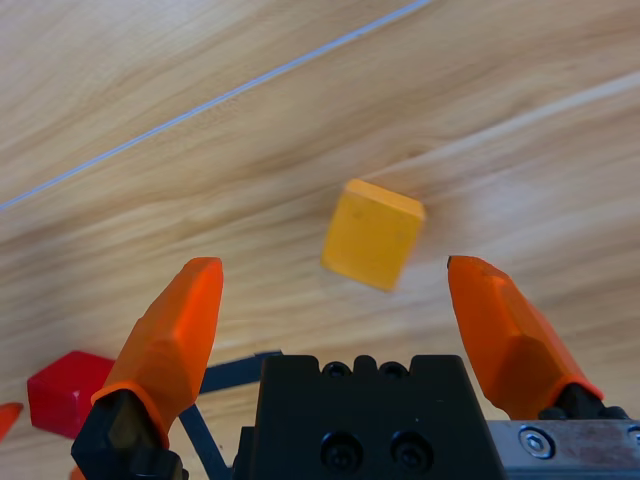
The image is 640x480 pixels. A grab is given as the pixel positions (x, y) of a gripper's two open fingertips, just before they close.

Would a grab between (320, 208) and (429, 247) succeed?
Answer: Yes

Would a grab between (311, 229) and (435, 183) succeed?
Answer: Yes

